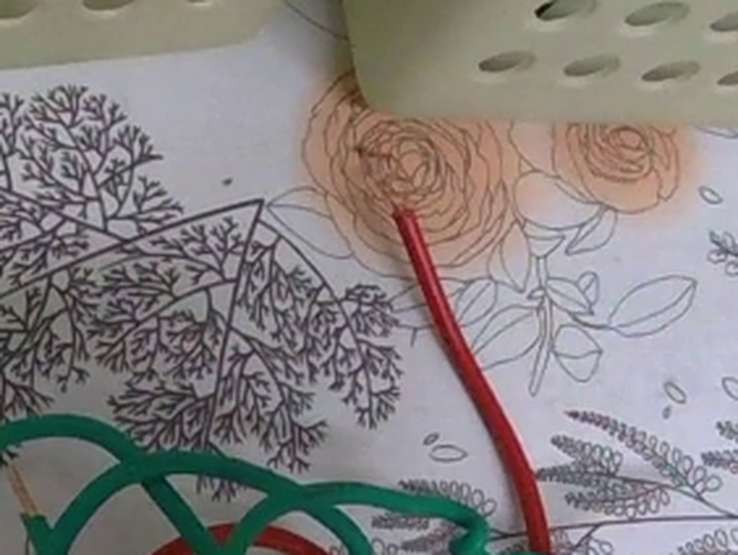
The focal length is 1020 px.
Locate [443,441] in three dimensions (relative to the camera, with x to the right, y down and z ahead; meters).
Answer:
(0.011, 0.026, 0.163)

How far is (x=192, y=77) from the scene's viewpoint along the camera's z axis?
0.547 ft

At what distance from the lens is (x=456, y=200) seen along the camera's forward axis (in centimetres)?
17.8

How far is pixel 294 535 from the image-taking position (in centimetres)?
14.3

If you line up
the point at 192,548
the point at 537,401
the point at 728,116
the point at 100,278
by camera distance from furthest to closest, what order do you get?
the point at 728,116, the point at 537,401, the point at 100,278, the point at 192,548

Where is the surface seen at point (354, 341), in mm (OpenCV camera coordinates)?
(-3, 10, 162)

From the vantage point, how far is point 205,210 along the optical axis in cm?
16.0

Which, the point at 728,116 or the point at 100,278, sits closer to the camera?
the point at 100,278

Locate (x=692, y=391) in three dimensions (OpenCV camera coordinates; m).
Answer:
(0.054, 0.020, 0.183)

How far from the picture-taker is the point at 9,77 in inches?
6.09

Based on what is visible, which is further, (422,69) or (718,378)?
(718,378)

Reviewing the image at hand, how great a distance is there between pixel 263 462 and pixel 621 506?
6.0cm

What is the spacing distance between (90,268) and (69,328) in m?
0.010

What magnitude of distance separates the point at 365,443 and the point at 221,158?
5.1cm

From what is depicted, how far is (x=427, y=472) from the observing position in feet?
0.524

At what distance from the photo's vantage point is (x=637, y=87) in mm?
172

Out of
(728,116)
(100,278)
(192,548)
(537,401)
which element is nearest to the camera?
(192,548)

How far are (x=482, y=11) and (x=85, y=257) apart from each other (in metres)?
0.067

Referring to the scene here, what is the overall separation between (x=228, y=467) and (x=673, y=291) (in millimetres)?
89

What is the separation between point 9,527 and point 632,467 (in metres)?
0.100

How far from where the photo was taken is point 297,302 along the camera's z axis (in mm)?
161

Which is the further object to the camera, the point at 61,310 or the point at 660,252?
the point at 660,252

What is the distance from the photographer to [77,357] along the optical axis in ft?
0.474
